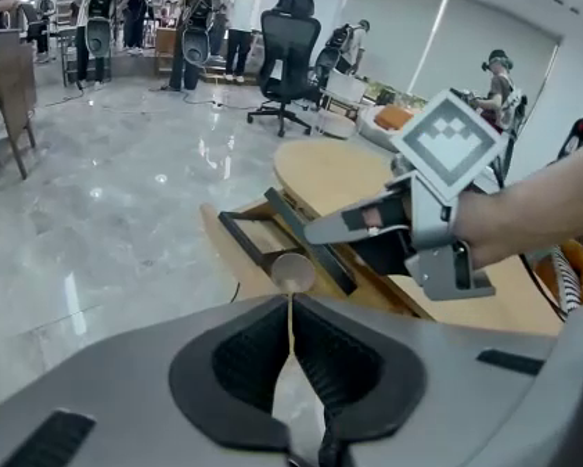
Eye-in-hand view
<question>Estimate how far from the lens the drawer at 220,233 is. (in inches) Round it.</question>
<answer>approximately 14 inches</answer>
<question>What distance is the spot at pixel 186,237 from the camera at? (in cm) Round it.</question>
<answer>approximately 77 centimeters</answer>
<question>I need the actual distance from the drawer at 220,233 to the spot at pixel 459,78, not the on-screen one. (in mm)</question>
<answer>approximately 3664 millimeters</answer>
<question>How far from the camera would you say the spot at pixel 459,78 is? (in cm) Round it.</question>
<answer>approximately 197 centimeters</answer>
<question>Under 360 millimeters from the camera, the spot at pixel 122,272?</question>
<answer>no</answer>
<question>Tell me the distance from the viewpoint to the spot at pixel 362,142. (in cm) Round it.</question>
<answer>approximately 228 centimeters</answer>
